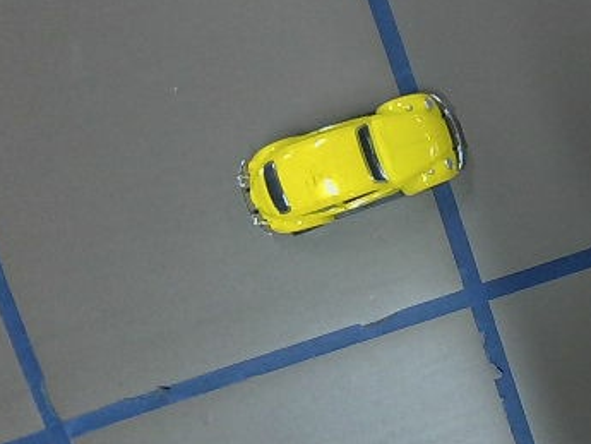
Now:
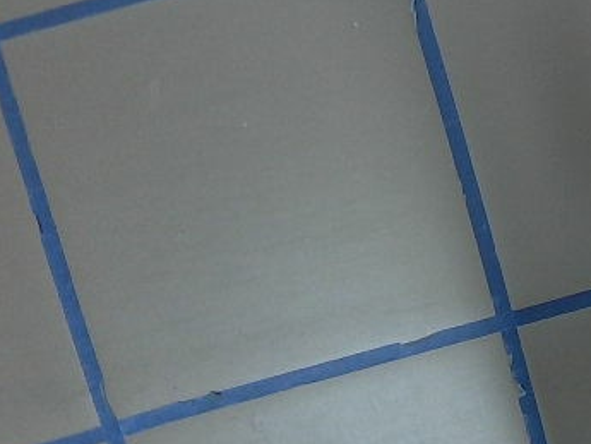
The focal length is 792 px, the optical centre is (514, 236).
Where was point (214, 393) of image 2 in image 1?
[163, 388]
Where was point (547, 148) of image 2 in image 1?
[512, 98]
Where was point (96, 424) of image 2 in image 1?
[40, 426]
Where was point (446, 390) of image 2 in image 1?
[415, 374]
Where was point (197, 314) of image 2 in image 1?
[138, 302]
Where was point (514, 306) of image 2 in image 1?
[484, 277]
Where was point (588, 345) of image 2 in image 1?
[571, 318]
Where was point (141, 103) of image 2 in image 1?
[62, 74]
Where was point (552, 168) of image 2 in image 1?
[519, 121]
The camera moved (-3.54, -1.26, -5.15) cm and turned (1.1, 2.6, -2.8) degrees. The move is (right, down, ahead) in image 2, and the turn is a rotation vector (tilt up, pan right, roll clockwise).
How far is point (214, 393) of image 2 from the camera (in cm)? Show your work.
Match in image 1: (163, 388)
Lens distortion: small
With the camera's turn undone = (163, 388) rotated by (-1.1, -2.6, 2.8) degrees = (110, 389)
Shift in x = 110 - 214 = -104 px
Pixels from centre = 110 - 514 = -404 px
Depth = (focal length * move right - pixels from centre * move ahead) / shift = (792 * (-3.54) - (-404) * (-5.15)) / (-104) = (-2803.68 - 2080.6) / (-104) = -4884.28 / (-104) = 47.0 cm
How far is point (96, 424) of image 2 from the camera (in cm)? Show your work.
Match in image 1: (40, 426)
Lens distortion: small
With the camera's turn undone = (40, 426) rotated by (-1.1, -2.6, 2.8) degrees = (-22, 423)
Shift in x = -22 - 96 = -118 px
Pixels from centre = -22 - 514 = -536 px
Depth = (focal length * move right - pixels from centre * move ahead) / shift = (792 * (-3.54) - (-536) * (-5.15)) / (-118) = (-2803.68 - 2760.4) / (-118) = -5564.08 / (-118) = 47.2 cm
